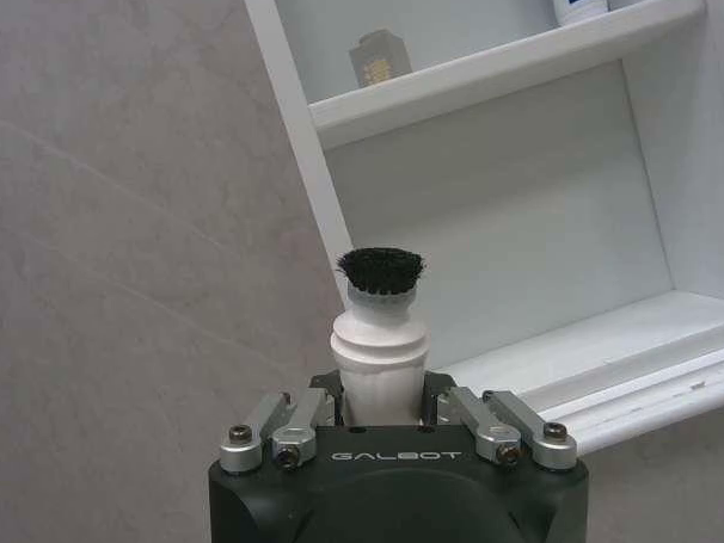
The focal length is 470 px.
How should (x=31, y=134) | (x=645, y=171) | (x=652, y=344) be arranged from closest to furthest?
1. (x=652, y=344)
2. (x=31, y=134)
3. (x=645, y=171)

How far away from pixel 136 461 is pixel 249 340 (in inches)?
5.82

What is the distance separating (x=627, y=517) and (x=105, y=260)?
0.526m

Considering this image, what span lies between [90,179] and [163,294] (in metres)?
0.109

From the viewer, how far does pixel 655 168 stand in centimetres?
38.9

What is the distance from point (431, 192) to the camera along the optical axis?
39.2 cm

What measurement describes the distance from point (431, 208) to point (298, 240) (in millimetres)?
116

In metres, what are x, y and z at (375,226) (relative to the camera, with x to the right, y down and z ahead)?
(0.011, -0.038, 0.390)

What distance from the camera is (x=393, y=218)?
39.1cm

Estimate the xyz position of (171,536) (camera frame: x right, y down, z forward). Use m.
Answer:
(-0.172, 0.240, 0.413)

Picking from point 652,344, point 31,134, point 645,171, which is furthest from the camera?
point 645,171

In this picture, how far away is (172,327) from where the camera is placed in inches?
15.46

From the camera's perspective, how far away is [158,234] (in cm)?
38.3

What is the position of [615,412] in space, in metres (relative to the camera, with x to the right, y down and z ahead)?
(0.167, 0.093, 0.305)

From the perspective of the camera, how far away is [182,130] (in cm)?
37.7

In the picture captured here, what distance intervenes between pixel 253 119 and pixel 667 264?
0.378 m

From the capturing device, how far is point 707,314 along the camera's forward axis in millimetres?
347

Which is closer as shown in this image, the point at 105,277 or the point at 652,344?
the point at 652,344

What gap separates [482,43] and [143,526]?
508mm

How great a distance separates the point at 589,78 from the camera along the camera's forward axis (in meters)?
0.390

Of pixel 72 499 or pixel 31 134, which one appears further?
pixel 72 499

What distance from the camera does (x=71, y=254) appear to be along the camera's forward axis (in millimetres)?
379
